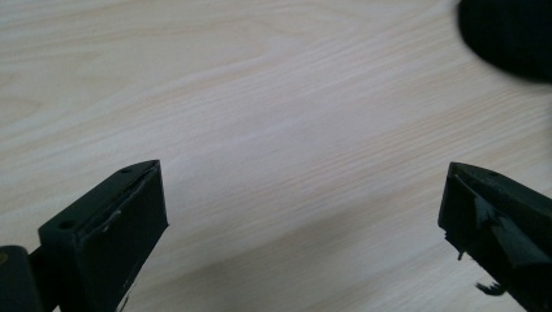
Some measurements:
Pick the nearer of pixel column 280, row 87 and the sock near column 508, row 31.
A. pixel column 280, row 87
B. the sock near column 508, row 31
A. pixel column 280, row 87
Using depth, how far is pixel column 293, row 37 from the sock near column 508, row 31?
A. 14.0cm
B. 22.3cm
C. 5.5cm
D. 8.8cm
A. 14.0cm
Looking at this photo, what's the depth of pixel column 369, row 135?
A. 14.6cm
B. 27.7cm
A. 14.6cm
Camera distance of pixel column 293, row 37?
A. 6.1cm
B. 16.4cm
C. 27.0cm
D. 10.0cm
B. 16.4cm
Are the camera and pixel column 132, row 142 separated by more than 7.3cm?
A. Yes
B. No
A. Yes
